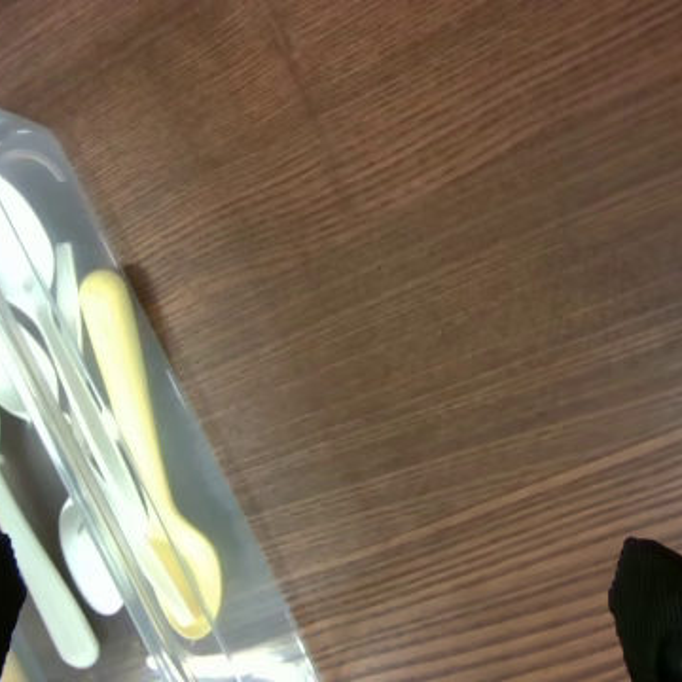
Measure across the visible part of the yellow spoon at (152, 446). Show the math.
Actual size ~ 15.7 cm
Edge pixels: (105, 271), (203, 635)
Size in pixels = sqrt((203 - 105)**2 + (635 - 271)**2) = 377 px
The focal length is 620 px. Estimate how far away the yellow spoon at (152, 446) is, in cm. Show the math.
Distance from the camera = focal length * actual size / size in pixels = 620 * 15.7 / 377 = 25.8 cm
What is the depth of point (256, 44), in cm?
23.7
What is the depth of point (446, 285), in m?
0.235
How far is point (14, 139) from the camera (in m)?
0.253
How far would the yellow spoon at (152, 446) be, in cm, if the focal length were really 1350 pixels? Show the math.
Distance from the camera = focal length * actual size / size in pixels = 1350 * 15.7 / 377 = 56.2 cm
